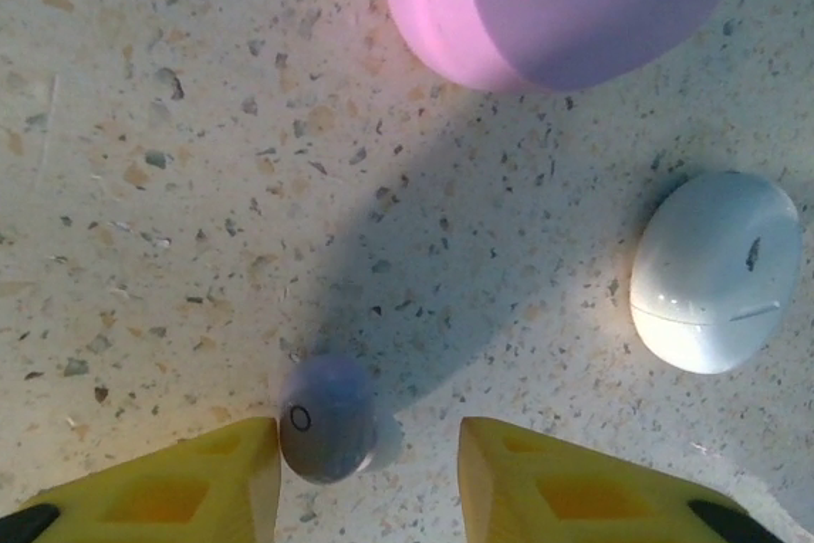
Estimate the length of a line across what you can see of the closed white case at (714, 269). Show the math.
Physical size ~ 4.7 cm
Edges: (679, 366), (749, 174)
Size in pixels = sqrt((749 - 679)**2 + (366 - 174)**2) = 204 px
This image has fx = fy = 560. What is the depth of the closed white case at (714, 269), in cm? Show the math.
Distance from the camera = focal length * physical size / size in pixels = 560 * 4.7 / 204 = 12.9 cm
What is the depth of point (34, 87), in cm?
6.8
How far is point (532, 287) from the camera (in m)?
0.120
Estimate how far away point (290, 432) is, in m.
0.088
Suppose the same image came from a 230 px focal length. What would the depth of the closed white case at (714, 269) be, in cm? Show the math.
Distance from the camera = focal length * physical size / size in pixels = 230 * 4.7 / 204 = 5.3 cm
